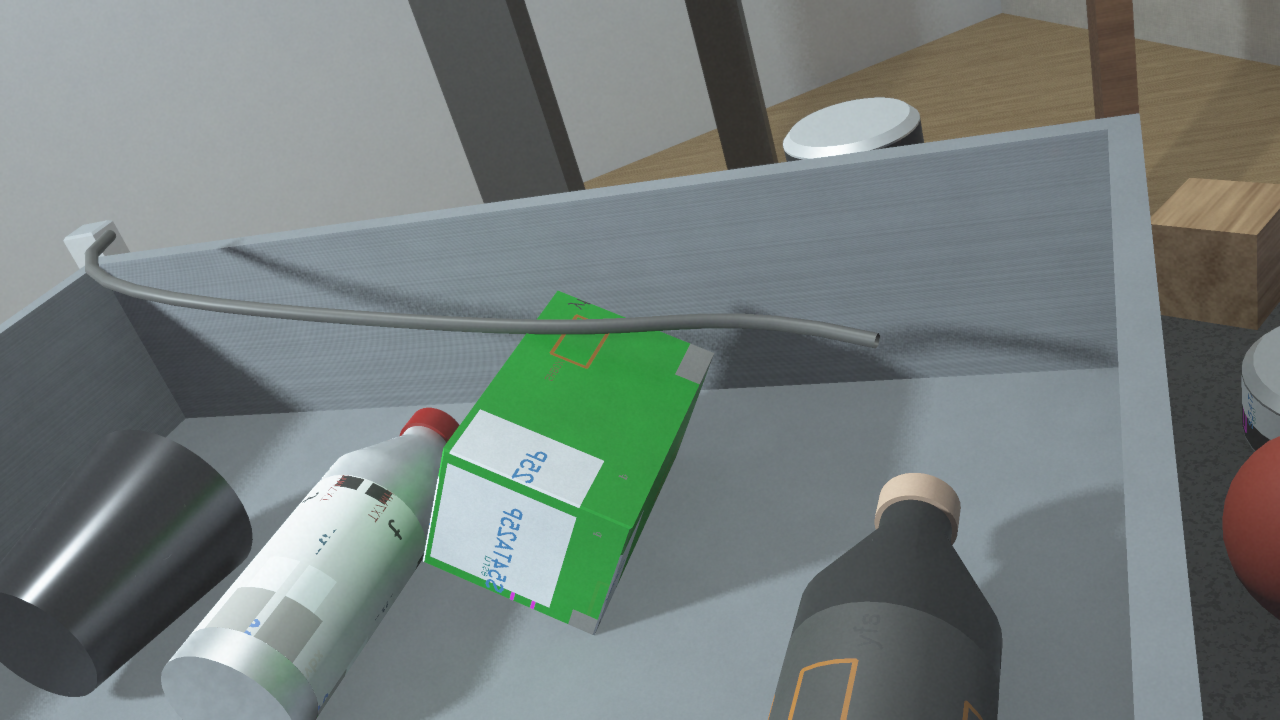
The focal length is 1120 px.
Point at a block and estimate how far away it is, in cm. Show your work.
Pixel: (1219, 252)
Edge pixels: (1215, 180), (1215, 322)
Apparent size = 322 - 180 = 142 px
Actual size ≈ 6.9 cm
Distance from the camera = focal length · actual size / apparent size = 1120 · 6.9 / 142 = 54.4 cm
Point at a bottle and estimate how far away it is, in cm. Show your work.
Pixel: (315, 586)
Edge pixels: (275, 533), (380, 620)
Apparent size = √((380 - 275)² + (620 - 533)²) = 136 px
Actual size ≈ 5.8 cm
Distance from the camera = focal length · actual size / apparent size = 1120 · 5.8 / 136 = 47.8 cm
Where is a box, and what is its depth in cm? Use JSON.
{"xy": [564, 464], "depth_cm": 43.4}
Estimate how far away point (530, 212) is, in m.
0.569
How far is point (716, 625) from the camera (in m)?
0.446
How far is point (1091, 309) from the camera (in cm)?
50.4
